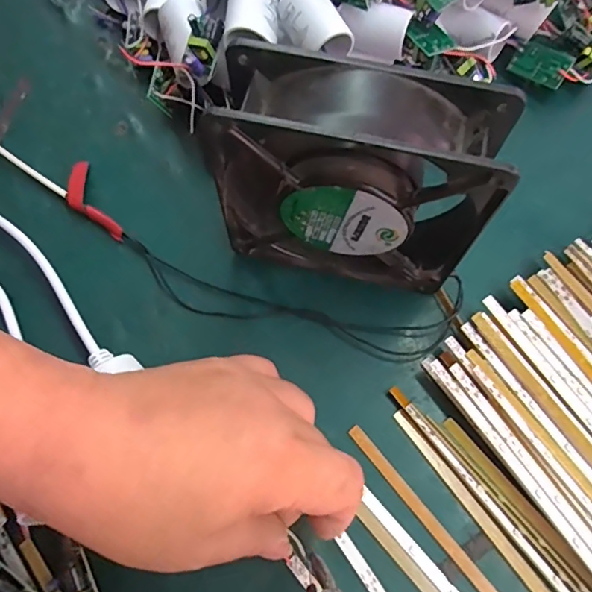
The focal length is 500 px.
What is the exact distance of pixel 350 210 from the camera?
0.735ft

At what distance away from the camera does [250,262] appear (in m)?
0.29

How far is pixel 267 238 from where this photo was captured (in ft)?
0.92

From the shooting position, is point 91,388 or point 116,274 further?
point 116,274

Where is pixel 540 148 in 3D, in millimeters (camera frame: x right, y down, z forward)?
(160, -97, 329)

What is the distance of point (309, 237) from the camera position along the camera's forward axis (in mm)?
255

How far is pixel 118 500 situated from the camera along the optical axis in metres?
0.17

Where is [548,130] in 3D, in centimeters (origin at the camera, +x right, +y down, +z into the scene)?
(16.8, -11.0, 33.5)

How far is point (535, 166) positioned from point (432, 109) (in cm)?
16.2

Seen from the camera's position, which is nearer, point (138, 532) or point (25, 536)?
point (138, 532)

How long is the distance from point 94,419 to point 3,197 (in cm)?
20.0

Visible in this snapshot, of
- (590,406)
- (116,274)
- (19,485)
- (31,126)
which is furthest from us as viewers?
(31,126)

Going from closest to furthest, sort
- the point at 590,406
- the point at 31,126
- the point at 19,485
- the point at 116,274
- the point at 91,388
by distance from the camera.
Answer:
1. the point at 19,485
2. the point at 91,388
3. the point at 590,406
4. the point at 116,274
5. the point at 31,126

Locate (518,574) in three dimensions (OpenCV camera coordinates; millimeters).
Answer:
(105, 132, 238)

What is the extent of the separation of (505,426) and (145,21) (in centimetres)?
32.3

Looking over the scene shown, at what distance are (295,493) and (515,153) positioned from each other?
259 millimetres

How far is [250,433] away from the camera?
0.598 ft

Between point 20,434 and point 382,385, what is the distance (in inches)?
6.77

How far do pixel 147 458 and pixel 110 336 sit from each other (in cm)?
11.5

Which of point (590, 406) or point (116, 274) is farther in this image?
point (116, 274)

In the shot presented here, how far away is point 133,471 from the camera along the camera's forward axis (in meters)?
0.17

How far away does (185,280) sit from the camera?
0.949 feet

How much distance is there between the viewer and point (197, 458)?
0.17m
